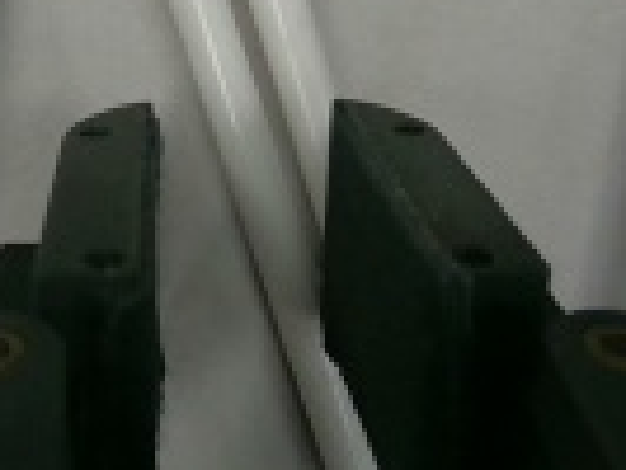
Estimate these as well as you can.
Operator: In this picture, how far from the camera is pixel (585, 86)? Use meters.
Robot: ~0.126 m
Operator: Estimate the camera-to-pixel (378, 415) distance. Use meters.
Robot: ~0.086 m
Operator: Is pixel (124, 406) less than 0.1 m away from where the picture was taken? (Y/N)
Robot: Y
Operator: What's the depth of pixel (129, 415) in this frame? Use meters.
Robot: ~0.071 m
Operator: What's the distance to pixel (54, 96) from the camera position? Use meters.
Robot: ~0.111 m
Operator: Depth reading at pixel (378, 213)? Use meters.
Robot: ~0.084 m
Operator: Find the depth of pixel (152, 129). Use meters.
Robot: ~0.109 m
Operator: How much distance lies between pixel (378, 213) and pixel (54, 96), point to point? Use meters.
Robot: ~0.045 m
